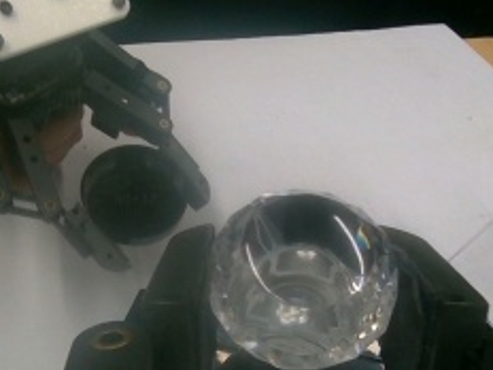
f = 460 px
Operator: How much is the width of the cap (cm)? Round it. Format: JSON
Robot: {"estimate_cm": 5}
Operator: Which is the far one, the cap or the stamp? Format: JSON
Robot: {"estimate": "cap"}
